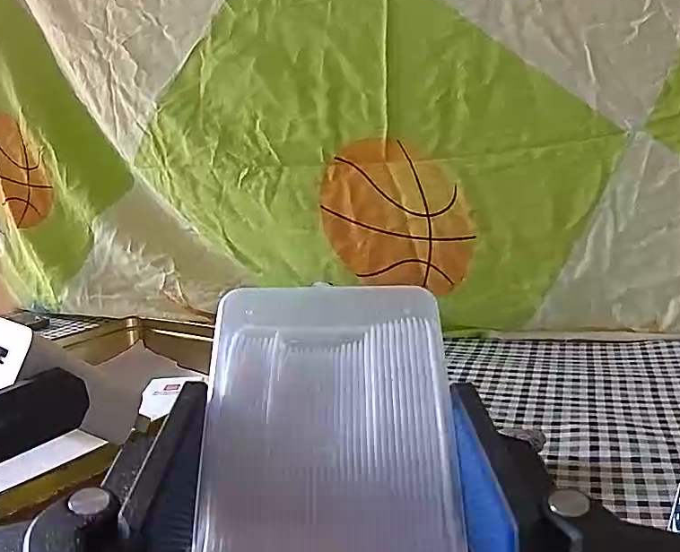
### Answer this for the image: the spot at pixel (x=414, y=457) closer to the camera than the spot at pixel (x=65, y=317)?
Yes.

### The spot at pixel (x=451, y=459) and the spot at pixel (x=492, y=297): which is further from the camera?
The spot at pixel (x=492, y=297).

### how far between the spot at pixel (x=414, y=457) and the spot at pixel (x=166, y=123)
Approximately 55.7 cm.

